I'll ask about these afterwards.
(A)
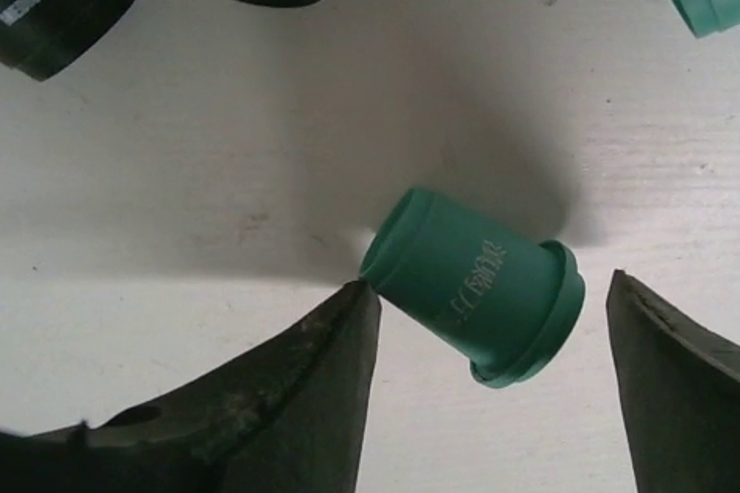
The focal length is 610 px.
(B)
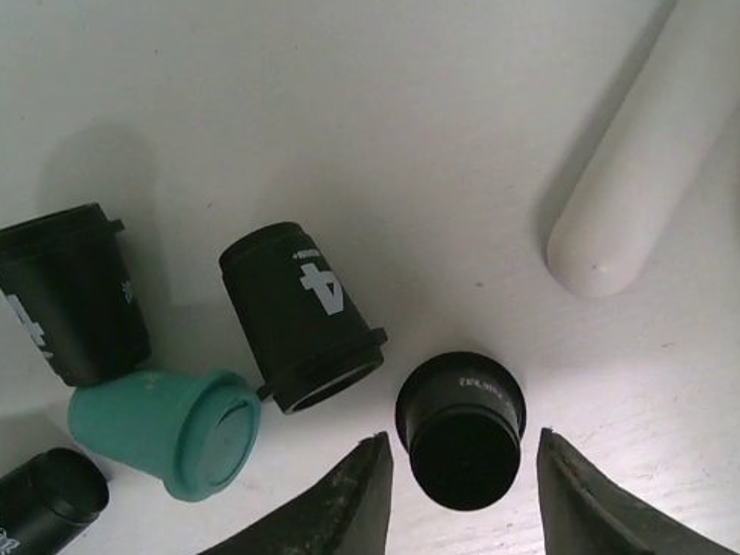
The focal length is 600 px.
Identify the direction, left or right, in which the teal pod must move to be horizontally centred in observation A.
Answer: left
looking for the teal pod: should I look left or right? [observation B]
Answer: left
